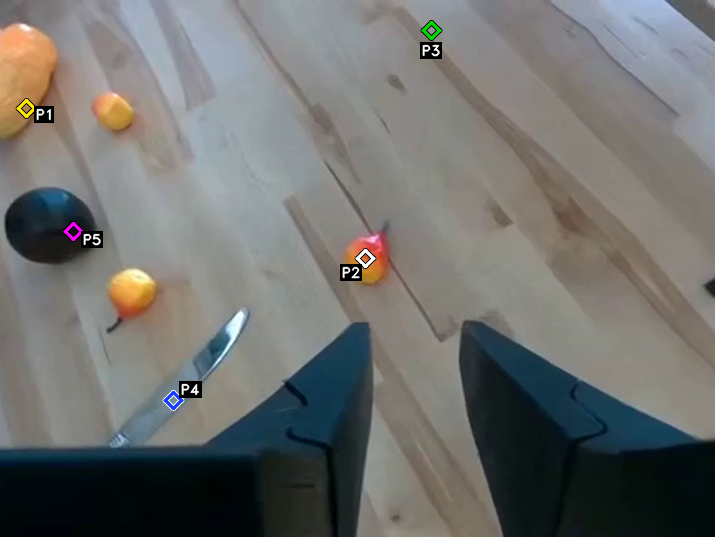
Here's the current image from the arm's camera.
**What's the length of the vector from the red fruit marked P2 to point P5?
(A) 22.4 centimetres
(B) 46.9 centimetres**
(A)

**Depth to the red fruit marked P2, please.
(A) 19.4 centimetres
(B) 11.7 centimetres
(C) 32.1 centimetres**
(C)

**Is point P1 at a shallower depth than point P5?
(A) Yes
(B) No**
(B)

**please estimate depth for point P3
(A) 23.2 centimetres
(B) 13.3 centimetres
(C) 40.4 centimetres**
(C)

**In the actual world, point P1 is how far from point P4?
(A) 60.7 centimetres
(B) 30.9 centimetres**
(B)

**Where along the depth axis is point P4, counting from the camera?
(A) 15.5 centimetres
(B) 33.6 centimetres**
(B)

